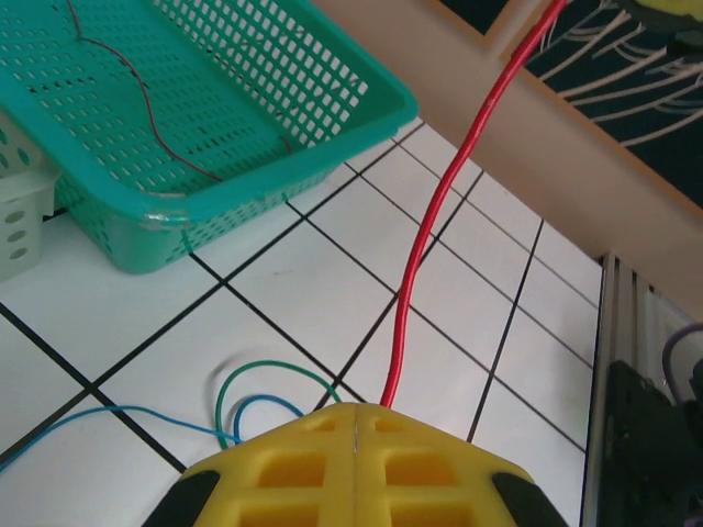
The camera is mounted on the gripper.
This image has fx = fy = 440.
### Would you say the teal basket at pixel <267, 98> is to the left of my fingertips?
yes

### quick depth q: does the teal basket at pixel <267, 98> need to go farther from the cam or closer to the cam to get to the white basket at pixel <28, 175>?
closer

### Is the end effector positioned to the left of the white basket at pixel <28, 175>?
no

